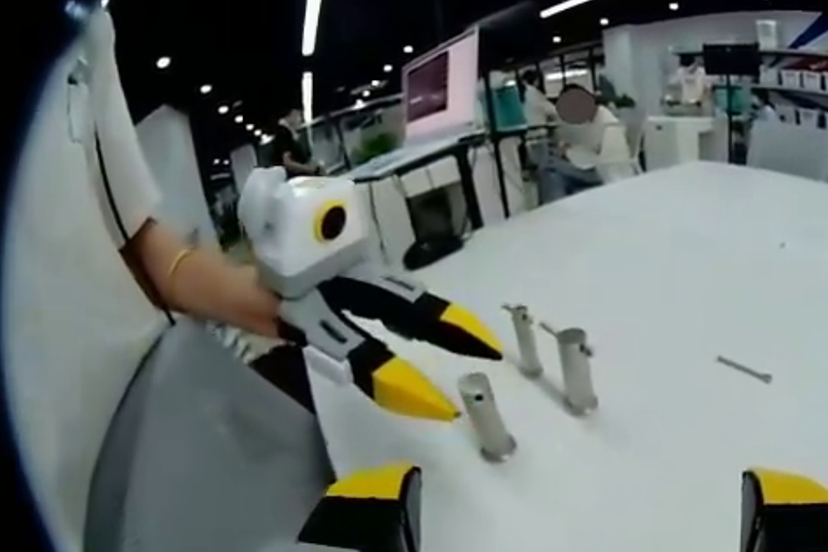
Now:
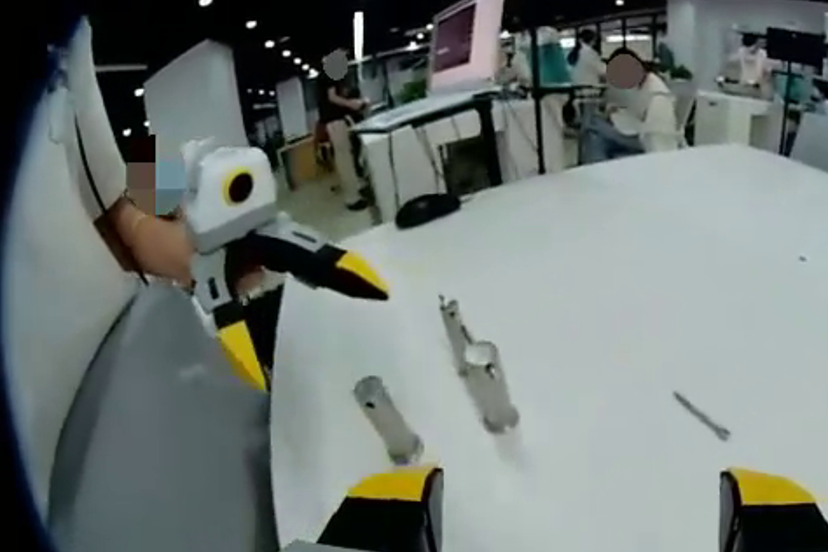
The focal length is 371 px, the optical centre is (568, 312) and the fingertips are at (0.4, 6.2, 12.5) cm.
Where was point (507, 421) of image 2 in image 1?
[588, 405]
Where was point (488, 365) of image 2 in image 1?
[581, 347]
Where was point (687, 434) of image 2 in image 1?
[738, 384]
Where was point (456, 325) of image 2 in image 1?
[528, 326]
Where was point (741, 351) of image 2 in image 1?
[757, 319]
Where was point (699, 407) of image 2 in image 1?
[741, 363]
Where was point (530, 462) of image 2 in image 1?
[618, 432]
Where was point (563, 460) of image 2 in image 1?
[646, 424]
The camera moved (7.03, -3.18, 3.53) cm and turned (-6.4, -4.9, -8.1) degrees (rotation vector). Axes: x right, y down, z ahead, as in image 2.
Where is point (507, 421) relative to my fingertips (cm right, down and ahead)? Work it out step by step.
Same point in image 1: (588, 405)
Lens distortion: small
With the camera's turn undone = (588, 405) rotated by (6.4, 4.9, 8.1) degrees = (609, 367)
Disparity in x = 609 - 507 = 102 px
Pixels from centre = 609 - 568 = 41 px
Depth = (focal length * move right - pixels from centre * move ahead) / disparity = (371 * 7.03 - 41 * 3.53) / 102 = (2608.13 - 144.73) / 102 = 2463.4 / 102 = 24.2 cm
Right of the camera: about -4.1 cm
Down from the camera: about 7.4 cm
Offset = (right, down, depth) - fingertips = (-4.1, 7.4, 24.2) - (0.4, 6.2, 12.5) = (-4.5, 1.2, 11.7) cm
Between the fingers? no
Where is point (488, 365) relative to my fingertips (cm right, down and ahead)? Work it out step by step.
Same point in image 1: (581, 347)
Lens distortion: small
With the camera's turn undone = (581, 347) rotated by (6.4, 4.9, 8.1) degrees = (611, 309)
Disparity in x = 611 - 488 = 123 px
Pixels from centre = 611 - 568 = 43 px
Depth = (focal length * move right - pixels from centre * move ahead) / disparity = (371 * 7.03 - 43 * 3.53) / 123 = (2608.13 - 151.79) / 123 = 2456.34 / 123 = 20.0 cm
Right of the camera: about -4.4 cm
Down from the camera: about 3.0 cm
Offset = (right, down, depth) - fingertips = (-4.4, 3.0, 20.0) - (0.4, 6.2, 12.5) = (-4.8, -3.2, 7.5) cm
Between the fingers? no
